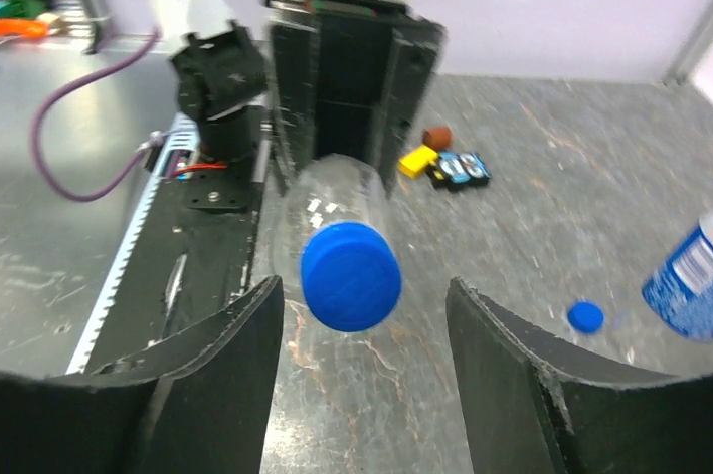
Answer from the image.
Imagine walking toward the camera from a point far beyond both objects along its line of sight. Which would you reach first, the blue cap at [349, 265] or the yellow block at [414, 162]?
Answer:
The yellow block.
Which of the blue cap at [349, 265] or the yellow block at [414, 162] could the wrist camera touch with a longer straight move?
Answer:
The yellow block.
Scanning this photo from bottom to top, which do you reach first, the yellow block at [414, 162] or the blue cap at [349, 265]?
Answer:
The blue cap.
